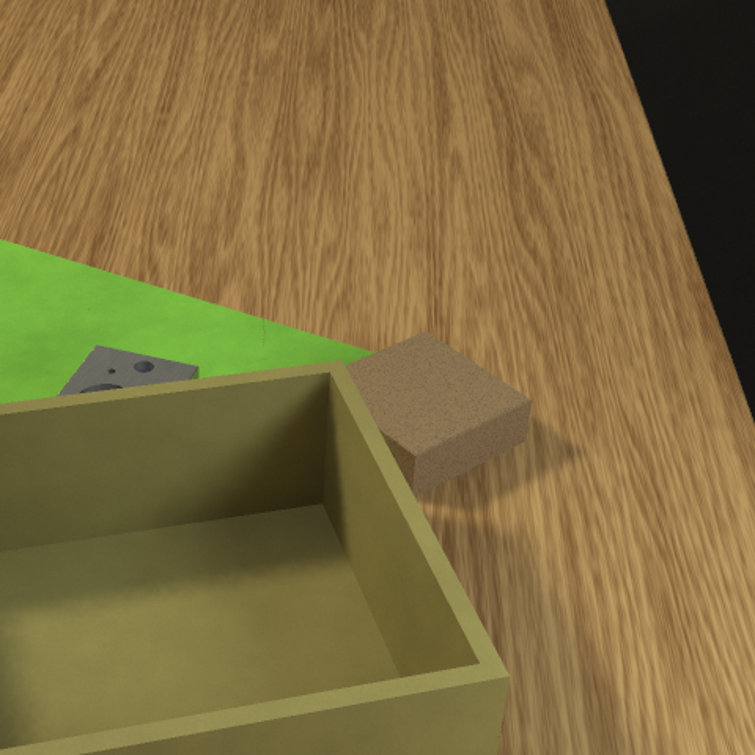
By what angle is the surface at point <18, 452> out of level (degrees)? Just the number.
90
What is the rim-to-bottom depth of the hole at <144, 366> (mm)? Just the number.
5
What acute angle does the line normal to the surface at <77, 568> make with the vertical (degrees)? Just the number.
0
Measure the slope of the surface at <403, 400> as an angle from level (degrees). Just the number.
0
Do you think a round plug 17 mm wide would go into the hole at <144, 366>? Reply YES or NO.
NO
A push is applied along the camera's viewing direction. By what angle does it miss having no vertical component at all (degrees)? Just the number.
35
